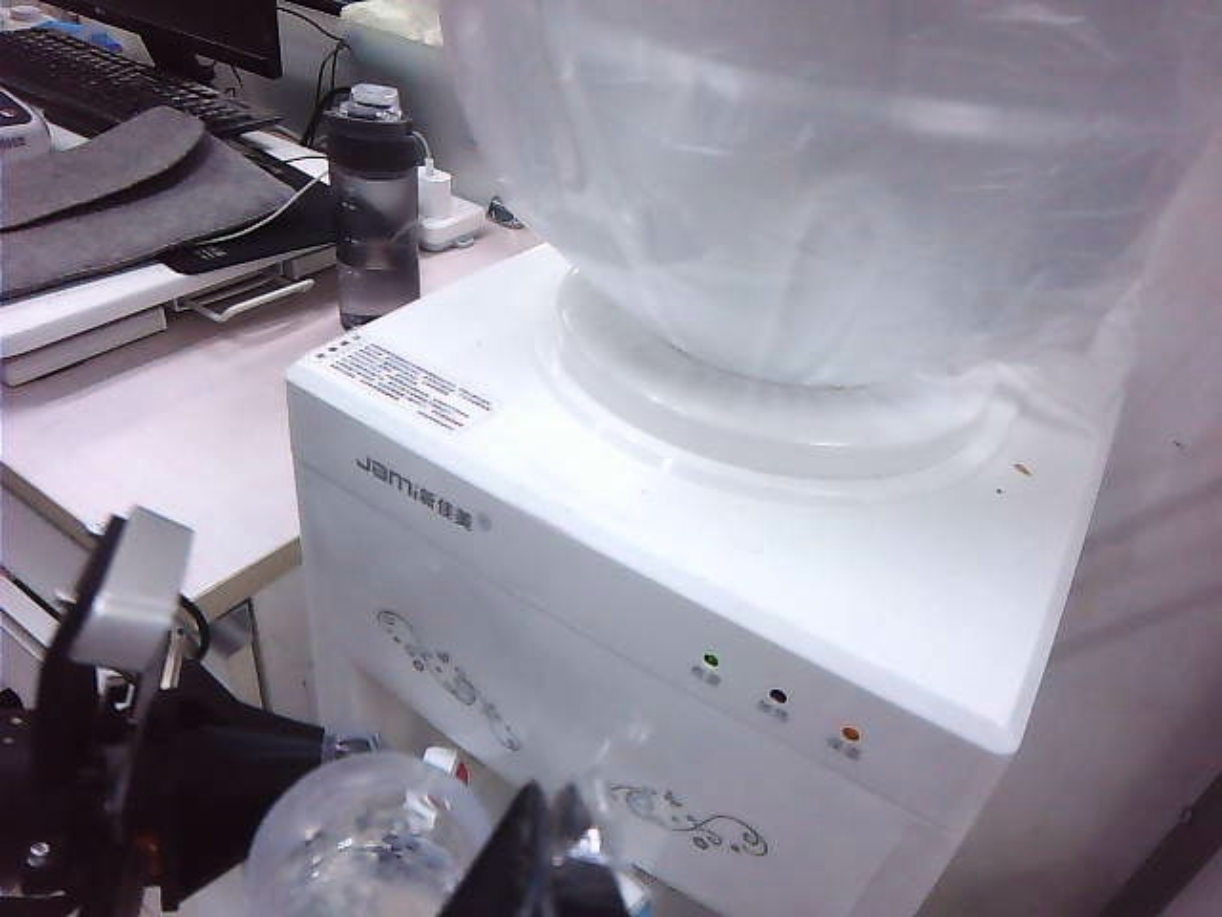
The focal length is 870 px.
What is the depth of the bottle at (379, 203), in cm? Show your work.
Actual size ≈ 6.3 cm
Endpoints: (337, 207), (417, 201)
Size in pixels = √((417 - 337)² + (207 - 201)²) = 80 px
Depth = focal length · actual size / size in pixels = 870 · 6.3 / 80 = 68.5 cm
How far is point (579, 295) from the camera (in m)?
0.371
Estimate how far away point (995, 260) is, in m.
0.251
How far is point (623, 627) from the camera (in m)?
0.296
